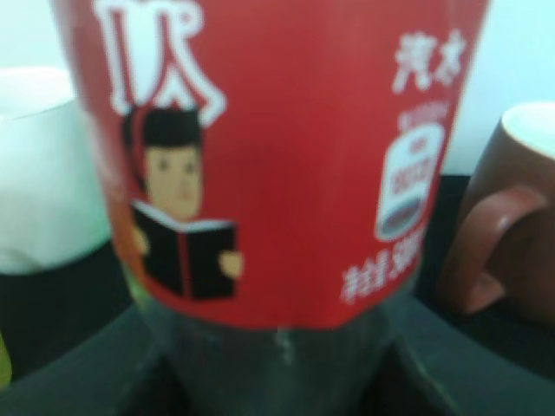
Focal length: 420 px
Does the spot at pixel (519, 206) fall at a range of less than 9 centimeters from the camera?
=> No
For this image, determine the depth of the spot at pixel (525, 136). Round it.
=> Approx. 21 centimeters
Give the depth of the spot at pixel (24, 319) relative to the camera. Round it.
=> Approx. 16 centimeters
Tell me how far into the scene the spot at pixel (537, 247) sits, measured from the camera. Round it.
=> Approx. 17 centimeters
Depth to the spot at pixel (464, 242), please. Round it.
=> Approx. 17 centimeters
